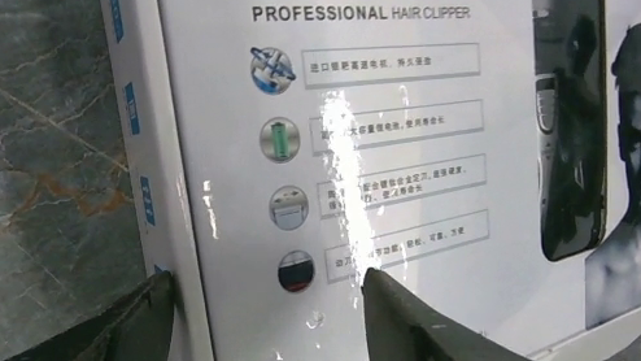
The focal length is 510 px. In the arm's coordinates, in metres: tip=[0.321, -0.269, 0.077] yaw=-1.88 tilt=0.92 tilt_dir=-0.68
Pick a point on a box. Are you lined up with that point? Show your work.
Box: at (352, 88)
Where the gripper would land if lowered straight down: (264, 283)
Offset right in the picture ≈ 0.029 m
Offset up in the picture ≈ 0.060 m
Picture right, in the arm's axes = (cos(yaw), sin(yaw)) = (cos(-1.88), sin(-1.88)) = (-0.304, -0.953)
Picture up, in the arm's axes = (-sin(yaw), cos(yaw)) = (0.953, -0.304)
Move = offset right × picture right + offset up × picture up = 0.029 × (-0.304, -0.953) + 0.060 × (0.953, -0.304) = (0.048, -0.046) m
Target = tip + move = (0.321, -0.269) + (0.048, -0.046) = (0.369, -0.315) m
Distance to move = √(0.048² + (-0.046)²) = 0.066 m
Lined up (within 0.02 m)? 0.066 ≥ 0.02, so no
